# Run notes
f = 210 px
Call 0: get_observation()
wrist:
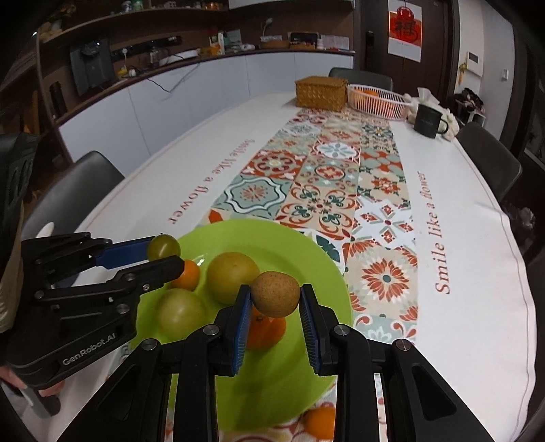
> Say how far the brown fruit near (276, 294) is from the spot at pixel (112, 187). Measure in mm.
521 millimetres
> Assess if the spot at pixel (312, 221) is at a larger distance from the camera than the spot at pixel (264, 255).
yep
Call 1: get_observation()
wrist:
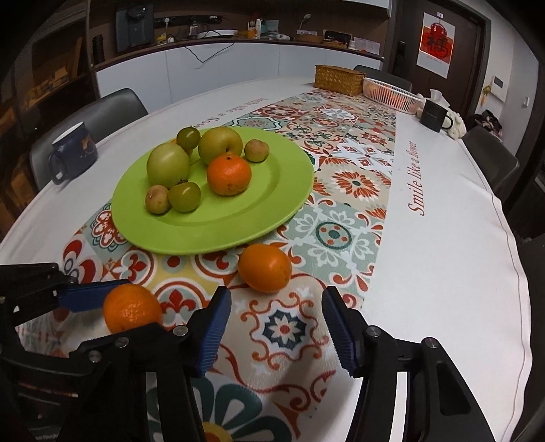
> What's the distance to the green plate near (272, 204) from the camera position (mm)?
174 millimetres
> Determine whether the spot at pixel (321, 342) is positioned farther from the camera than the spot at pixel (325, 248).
nope
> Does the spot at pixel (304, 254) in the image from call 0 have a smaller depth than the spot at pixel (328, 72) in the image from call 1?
yep
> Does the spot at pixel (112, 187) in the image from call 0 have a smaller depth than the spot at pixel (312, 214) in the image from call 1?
nope
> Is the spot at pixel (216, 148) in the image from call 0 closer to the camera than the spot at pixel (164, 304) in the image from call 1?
nope
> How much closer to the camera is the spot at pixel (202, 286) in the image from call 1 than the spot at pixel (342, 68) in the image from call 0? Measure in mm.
706 millimetres
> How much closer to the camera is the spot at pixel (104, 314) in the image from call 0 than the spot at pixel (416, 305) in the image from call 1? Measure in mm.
64 millimetres
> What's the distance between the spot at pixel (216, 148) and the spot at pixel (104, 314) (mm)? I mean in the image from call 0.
432 millimetres
